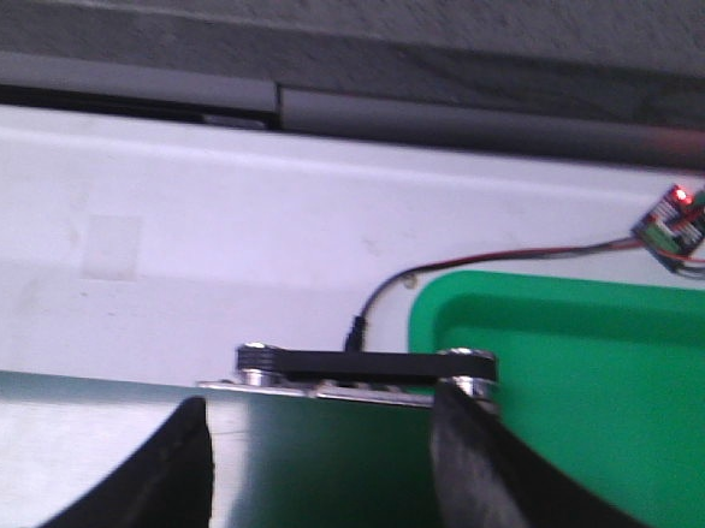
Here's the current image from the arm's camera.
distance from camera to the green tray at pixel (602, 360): 33.3 centimeters
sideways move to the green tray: right by 15.5 centimeters
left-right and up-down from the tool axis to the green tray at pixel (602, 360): right by 15.5 centimeters; down by 9.1 centimeters
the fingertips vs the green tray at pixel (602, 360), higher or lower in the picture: lower
